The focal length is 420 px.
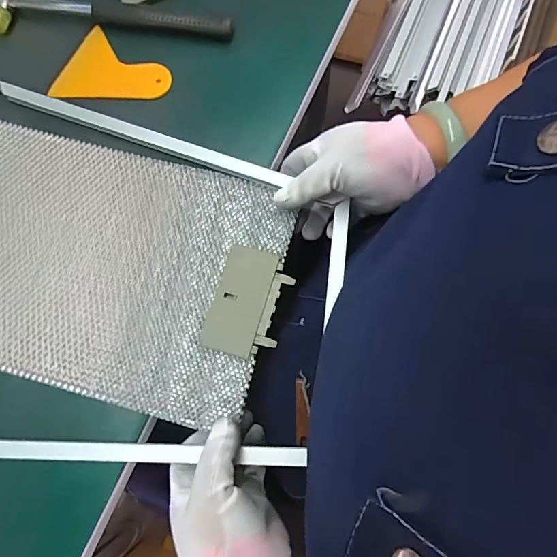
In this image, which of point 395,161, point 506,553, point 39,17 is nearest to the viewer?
point 506,553

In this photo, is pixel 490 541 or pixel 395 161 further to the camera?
pixel 395 161

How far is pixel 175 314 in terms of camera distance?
340 millimetres

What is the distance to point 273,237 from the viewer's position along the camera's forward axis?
1.158ft

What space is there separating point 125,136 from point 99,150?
0.026 metres

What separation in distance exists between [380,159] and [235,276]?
141 millimetres

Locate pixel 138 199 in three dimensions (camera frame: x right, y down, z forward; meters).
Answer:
(-0.120, -0.068, 0.362)

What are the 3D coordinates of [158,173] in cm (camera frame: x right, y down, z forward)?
(-10.4, -9.1, 36.6)

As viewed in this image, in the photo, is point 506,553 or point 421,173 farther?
point 421,173

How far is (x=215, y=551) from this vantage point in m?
0.246

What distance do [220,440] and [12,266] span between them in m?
0.225

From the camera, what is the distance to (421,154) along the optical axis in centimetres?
30.1

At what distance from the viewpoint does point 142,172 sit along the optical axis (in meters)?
0.366

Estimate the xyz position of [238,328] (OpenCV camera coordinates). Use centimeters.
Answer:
(-3.1, 3.9, 33.0)

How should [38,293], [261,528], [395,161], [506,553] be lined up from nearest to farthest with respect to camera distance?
[506,553], [261,528], [395,161], [38,293]

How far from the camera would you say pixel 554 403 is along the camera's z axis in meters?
0.138

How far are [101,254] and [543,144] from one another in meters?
0.312

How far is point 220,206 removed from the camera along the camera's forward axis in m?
0.362

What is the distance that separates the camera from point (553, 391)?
0.459ft

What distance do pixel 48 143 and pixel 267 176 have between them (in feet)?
0.653

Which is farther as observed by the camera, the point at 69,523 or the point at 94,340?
the point at 69,523

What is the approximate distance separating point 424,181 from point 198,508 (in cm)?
27.0

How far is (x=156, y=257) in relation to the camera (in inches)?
13.76
